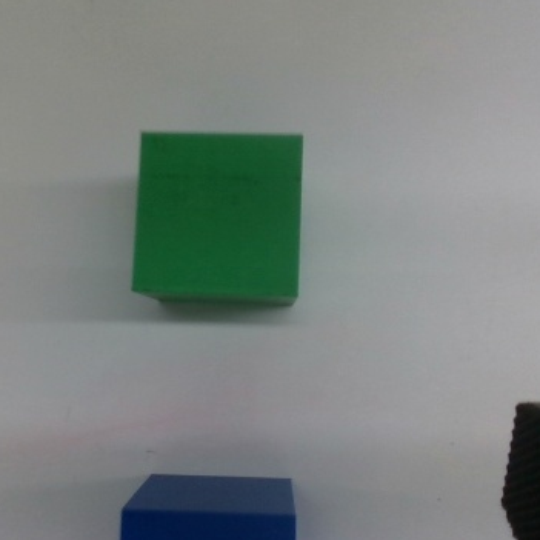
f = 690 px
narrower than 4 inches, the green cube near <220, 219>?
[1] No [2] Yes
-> 2
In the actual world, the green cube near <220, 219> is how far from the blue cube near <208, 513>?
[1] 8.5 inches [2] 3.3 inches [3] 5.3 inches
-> 2
